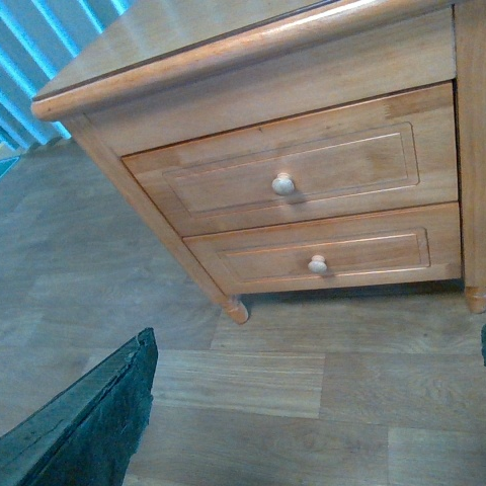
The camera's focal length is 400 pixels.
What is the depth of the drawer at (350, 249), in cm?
55.7
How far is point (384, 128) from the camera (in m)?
0.389
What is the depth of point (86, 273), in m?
1.016
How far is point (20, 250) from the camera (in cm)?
117.4
